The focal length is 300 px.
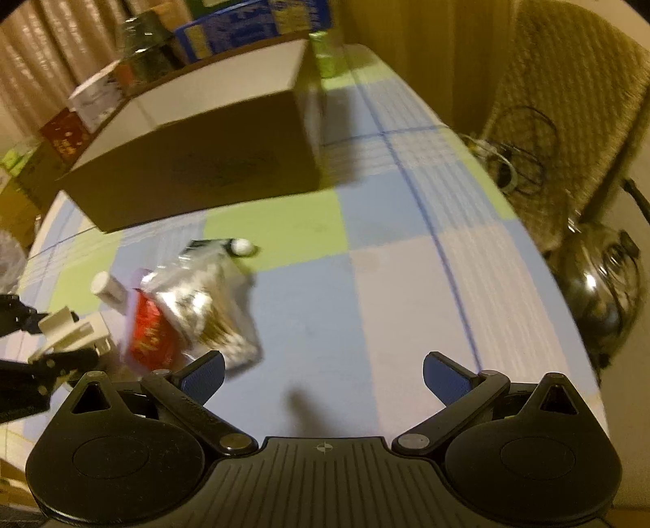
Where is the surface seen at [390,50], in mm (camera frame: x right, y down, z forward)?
(173, -601, 609)

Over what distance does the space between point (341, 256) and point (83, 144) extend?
1.374 feet

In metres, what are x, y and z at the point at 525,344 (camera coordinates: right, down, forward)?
(0.148, 0.046, 0.185)

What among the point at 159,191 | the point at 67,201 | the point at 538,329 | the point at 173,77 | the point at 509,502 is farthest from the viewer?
the point at 67,201

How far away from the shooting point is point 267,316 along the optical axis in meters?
0.242

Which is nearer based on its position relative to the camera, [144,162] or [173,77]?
[144,162]

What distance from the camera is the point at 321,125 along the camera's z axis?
0.345 m

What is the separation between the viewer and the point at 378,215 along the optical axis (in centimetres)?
27.7

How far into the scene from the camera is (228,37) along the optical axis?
0.397 m

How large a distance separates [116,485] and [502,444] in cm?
7.7

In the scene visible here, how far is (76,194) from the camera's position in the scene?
0.965 feet

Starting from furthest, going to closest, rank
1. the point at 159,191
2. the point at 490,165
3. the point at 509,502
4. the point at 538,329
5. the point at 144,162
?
the point at 490,165
the point at 159,191
the point at 144,162
the point at 538,329
the point at 509,502

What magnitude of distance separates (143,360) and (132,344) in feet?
0.051

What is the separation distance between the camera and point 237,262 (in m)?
0.279

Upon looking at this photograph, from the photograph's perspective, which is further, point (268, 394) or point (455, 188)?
point (455, 188)

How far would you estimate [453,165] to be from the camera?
0.976 feet

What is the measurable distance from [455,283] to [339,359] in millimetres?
108

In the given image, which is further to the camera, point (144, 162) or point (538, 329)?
point (144, 162)

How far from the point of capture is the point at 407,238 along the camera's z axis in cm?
25.7

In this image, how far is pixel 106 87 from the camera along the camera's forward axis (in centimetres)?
41.0

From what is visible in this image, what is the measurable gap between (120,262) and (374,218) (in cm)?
30.9

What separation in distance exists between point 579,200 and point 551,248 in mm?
151

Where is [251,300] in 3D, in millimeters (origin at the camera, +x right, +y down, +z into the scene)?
(-62, 16, 253)
